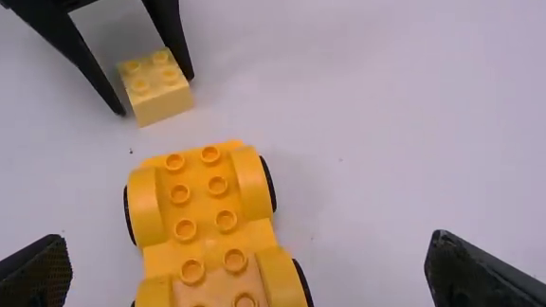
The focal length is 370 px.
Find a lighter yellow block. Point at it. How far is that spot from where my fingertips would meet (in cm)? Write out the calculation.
Where the fingertips would meet: pixel (246, 253), depth ≈ 9.5 cm
Lighter yellow block: pixel (157, 86), depth ≈ 19.9 cm
Ahead = object depth - fingertip depth = 19.9 - 9.5 = 10.4 cm
Right of the fingertips ≈ -4.7 cm
Down from the fingertips ≈ -5.1 cm
Total distance = √(ahead² + right² + down²) = √(10.4² + (-4.7)² + (-5.1)²) = 12.5 cm
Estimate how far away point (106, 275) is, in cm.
15.7
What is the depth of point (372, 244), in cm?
16.2
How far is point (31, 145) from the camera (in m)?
0.201
